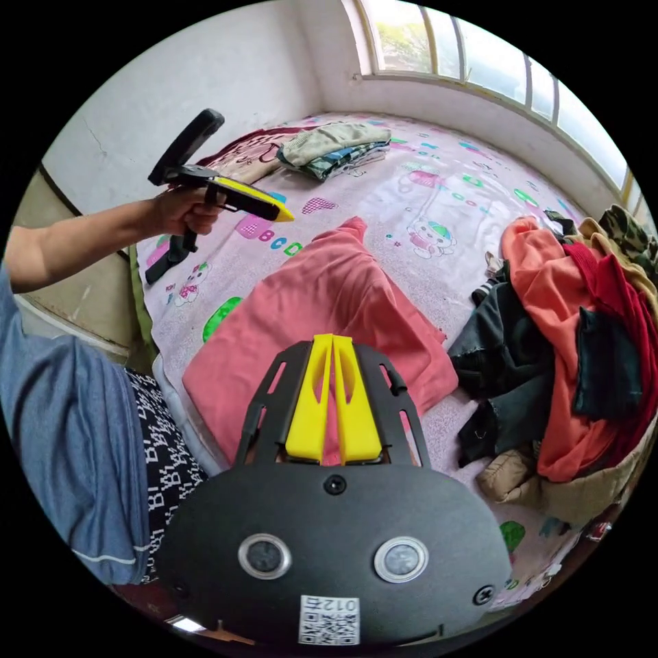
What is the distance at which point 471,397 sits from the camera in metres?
0.295

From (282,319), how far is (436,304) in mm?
317

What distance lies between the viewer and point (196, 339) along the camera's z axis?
41.1cm

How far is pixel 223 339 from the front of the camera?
325 mm

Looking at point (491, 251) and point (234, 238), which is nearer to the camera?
point (491, 251)

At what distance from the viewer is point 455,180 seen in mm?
544

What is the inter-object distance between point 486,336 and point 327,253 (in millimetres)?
353

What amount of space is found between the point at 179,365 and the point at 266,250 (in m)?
0.383

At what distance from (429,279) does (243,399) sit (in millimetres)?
445

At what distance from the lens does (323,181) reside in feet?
1.969

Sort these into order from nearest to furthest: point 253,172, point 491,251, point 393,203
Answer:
point 491,251 < point 393,203 < point 253,172

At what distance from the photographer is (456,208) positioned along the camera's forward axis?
47.8cm

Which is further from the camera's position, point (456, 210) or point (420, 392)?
point (456, 210)

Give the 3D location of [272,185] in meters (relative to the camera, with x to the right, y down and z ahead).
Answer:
(-0.250, -0.647, 0.669)

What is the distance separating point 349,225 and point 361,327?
0.282 m

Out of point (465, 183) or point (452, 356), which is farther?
point (465, 183)

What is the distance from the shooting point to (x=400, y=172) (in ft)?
1.933

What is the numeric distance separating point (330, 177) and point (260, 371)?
0.748 metres

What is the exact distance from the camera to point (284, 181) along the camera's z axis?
667mm

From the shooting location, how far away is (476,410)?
0.284 meters

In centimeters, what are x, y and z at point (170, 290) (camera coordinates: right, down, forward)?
(-55.4, -15.1, 52.2)

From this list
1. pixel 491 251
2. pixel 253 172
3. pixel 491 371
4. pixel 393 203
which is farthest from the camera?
pixel 253 172

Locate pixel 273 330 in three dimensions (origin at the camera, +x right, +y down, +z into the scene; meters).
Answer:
(-0.099, -0.007, 0.326)
